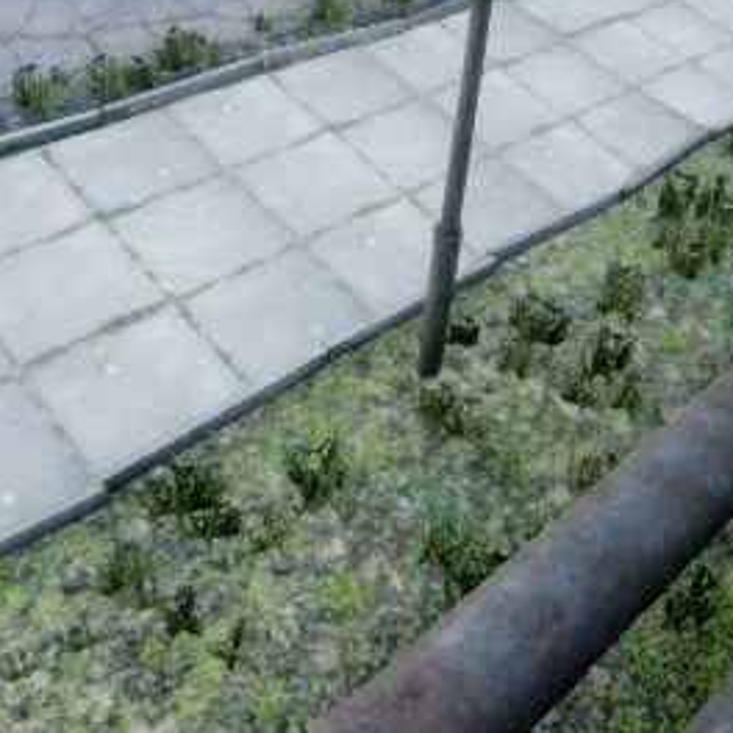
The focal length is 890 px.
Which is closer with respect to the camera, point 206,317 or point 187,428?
point 187,428

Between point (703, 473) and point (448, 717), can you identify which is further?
point (703, 473)

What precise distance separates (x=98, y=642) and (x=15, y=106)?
4.61 m

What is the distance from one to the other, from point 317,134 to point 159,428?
3074mm

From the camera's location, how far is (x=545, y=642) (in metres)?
3.82

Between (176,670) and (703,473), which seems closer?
(703,473)

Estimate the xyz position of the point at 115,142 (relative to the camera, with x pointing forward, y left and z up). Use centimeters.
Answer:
(758, 193, 184)

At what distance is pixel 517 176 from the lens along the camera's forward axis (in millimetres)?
7553

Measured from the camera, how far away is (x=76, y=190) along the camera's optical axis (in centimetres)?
722

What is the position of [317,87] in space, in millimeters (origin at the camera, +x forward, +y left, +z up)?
(8193, 420, 2579)

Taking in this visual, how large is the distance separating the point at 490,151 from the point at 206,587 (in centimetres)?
433

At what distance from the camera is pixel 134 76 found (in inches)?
311

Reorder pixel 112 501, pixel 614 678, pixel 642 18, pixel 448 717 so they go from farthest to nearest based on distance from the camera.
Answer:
pixel 642 18 → pixel 112 501 → pixel 614 678 → pixel 448 717

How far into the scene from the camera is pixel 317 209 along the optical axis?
283 inches

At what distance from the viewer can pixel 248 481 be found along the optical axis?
5.73 meters

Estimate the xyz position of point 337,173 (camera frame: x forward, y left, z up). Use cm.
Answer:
(747, 21, 162)

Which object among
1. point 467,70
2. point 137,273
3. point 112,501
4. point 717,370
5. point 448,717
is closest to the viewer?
point 448,717

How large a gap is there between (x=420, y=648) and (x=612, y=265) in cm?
354

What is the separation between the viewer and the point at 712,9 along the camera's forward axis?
31.6ft

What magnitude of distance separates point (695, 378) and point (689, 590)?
5.40 feet

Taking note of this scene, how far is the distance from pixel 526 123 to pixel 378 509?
4.16 metres

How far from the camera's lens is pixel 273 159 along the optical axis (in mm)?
7541

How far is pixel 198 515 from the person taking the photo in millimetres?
5608
